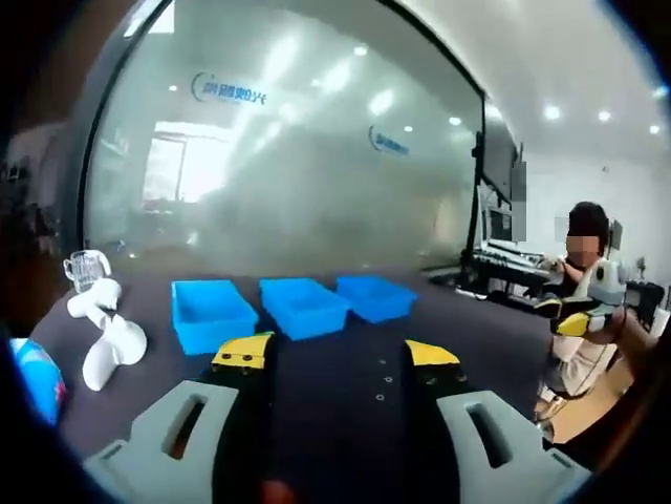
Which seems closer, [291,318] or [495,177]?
[291,318]

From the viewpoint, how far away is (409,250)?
41.29 inches

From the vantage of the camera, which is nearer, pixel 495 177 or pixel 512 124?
pixel 495 177

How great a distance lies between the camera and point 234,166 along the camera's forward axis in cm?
53.6

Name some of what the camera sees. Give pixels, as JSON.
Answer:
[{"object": "person", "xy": [580, 352]}, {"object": "blue packet", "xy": [36, 380]}, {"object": "clear measuring cup", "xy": [86, 269]}]

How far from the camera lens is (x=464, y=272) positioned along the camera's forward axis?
77.8 cm

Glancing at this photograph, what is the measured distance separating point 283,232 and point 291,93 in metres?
0.443

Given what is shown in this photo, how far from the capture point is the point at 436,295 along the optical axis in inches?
24.56

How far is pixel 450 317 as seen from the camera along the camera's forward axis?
0.465m

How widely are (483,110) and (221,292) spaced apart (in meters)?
0.959

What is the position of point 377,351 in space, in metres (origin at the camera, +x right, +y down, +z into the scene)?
(0.057, 0.173, 0.318)

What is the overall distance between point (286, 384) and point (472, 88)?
7.084ft

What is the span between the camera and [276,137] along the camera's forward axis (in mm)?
586

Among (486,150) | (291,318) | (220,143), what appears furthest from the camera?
(486,150)

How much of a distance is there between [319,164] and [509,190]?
3.087 ft

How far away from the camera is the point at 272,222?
63.6 centimetres

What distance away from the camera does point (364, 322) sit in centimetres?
41.3

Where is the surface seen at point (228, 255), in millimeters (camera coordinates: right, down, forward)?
(-325, 40, 576)
